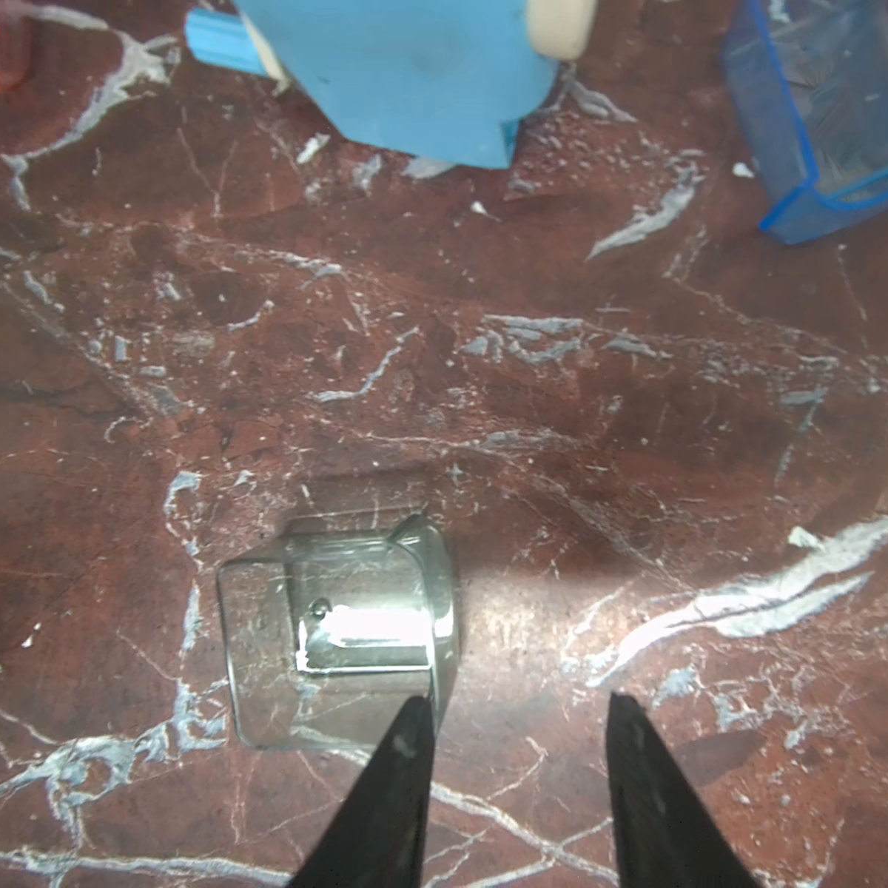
Tell me how to nudge the arm so it's aiming right at the blue sharpener located at (x=404, y=68). [metres] Roughly is fine. The horizontal and vertical correction to target the blue sharpener located at (x=404, y=68) is 0.02 m left and 0.10 m up.
Distance of the blue sharpener located at (x=404, y=68) from the lens in metres? Roughly is fine. Seen from the camera, the blue sharpener located at (x=404, y=68) lies at a depth of 0.10 m.
